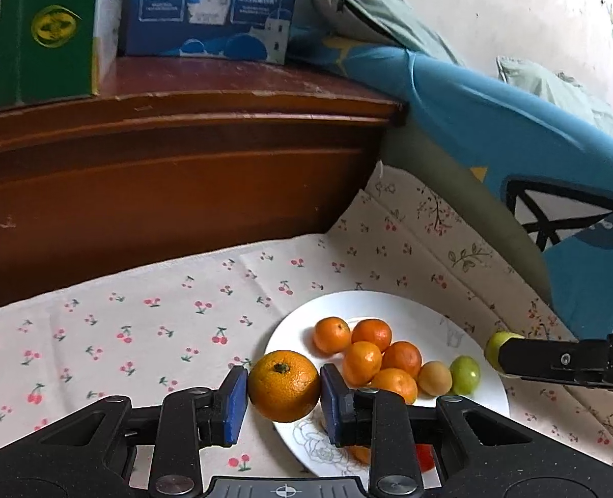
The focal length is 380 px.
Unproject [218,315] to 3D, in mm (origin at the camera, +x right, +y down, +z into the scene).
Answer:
(-74, 56, 313)

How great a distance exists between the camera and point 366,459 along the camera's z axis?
0.214 metres

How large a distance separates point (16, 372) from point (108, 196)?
16.7 centimetres

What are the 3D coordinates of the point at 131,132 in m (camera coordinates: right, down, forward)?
(-0.140, -0.098, 0.275)

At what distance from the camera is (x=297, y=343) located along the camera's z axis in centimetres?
29.4

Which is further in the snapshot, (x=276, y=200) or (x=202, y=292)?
(x=276, y=200)

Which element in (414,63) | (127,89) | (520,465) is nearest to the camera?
(520,465)

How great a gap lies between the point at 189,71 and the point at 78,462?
393 mm

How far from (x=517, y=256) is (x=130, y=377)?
1.087ft

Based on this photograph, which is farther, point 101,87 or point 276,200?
point 276,200

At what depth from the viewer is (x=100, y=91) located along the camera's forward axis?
25.0 centimetres

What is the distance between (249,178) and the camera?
14.31 inches

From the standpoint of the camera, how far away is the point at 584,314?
24.8 centimetres

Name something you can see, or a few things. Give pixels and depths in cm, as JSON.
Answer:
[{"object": "white plate", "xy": [388, 305], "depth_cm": 35.2}, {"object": "apricot", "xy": [434, 377], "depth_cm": 27.1}, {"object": "brown wooden cabinet", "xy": [164, 175], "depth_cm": 31.4}, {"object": "green fruit", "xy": [465, 374], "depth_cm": 27.6}, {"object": "green carton", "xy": [27, 17], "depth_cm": 17.2}, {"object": "cherry-print cloth", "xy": [108, 338], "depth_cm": 26.4}]

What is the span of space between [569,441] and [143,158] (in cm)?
45.8

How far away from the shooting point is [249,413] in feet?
0.800

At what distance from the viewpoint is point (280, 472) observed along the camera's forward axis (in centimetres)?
21.2

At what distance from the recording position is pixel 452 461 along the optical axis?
0.233 feet
